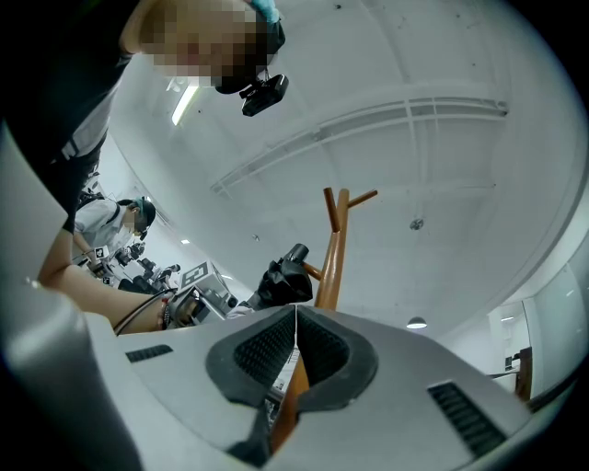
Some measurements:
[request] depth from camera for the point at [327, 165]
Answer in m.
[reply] 2.090
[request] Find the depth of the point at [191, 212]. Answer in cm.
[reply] 331.1
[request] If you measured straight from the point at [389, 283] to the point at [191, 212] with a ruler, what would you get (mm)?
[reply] 5983
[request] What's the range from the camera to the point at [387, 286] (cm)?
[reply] 356.9
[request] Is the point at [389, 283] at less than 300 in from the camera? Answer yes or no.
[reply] yes
